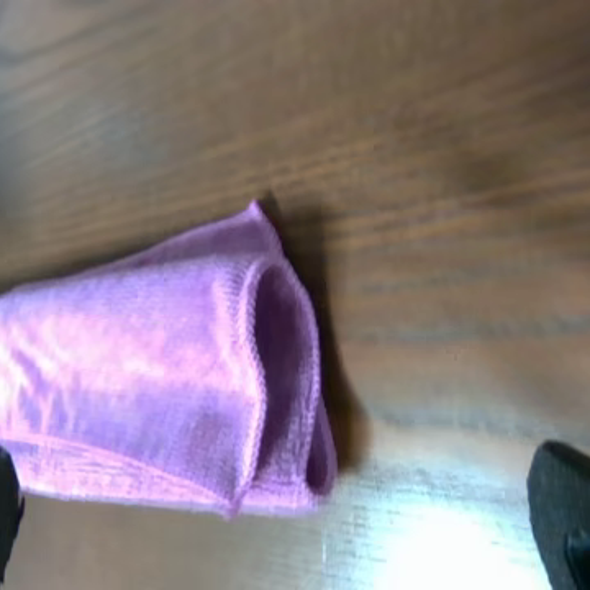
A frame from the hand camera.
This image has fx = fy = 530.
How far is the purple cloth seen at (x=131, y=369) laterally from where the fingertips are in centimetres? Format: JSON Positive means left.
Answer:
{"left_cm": 5.4}
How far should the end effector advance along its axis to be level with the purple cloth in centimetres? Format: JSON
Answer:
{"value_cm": 11.0}
